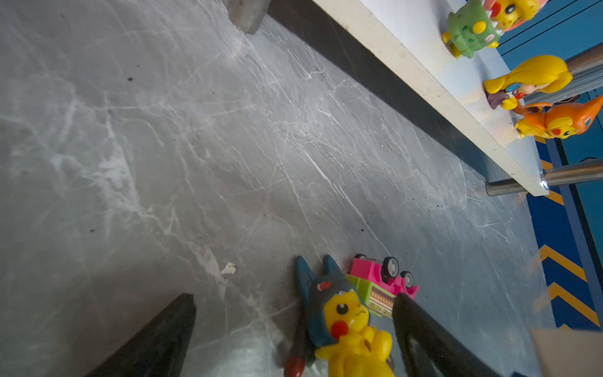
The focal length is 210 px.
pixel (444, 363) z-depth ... 0.067 m
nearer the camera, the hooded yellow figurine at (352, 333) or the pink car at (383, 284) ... The hooded yellow figurine
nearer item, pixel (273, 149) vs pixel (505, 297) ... Pixel (273, 149)
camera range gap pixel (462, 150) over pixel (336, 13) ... 0.219 m
